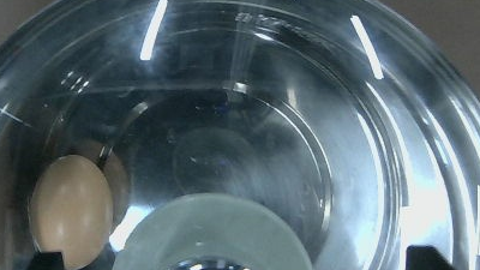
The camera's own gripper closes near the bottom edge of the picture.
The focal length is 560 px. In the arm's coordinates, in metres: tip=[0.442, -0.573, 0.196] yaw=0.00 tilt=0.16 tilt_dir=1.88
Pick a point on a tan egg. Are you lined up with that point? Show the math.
Tan egg: pixel (70, 207)
Where the gripper would land: (228, 241)
Offset right in the image ~ -0.078 m
Offset up in the image ~ -0.009 m, after correcting for the viewing angle (in raw pixels, the point is above the landing spot)
Image right, in the arm's axes = (cos(yaw), sin(yaw)) = (cos(0.00), sin(0.00)) = (1.000, 0.000)
Image up, in the arm's axes = (-sin(yaw), cos(yaw)) = (0.000, 1.000)
Move = offset right * image right + offset up * image up = -0.078 * (1.000, 0.000) + (-0.009) * (0.000, 1.000) = (-0.078, -0.009) m
Target = tip + move = (0.442, -0.573) + (-0.078, -0.009) = (0.364, -0.582) m
Distance to move = sqrt((-0.078)**2 + (-0.009)**2) = 0.079 m
Lined up (within 0.02 m)? 0.079 >= 0.02, so no
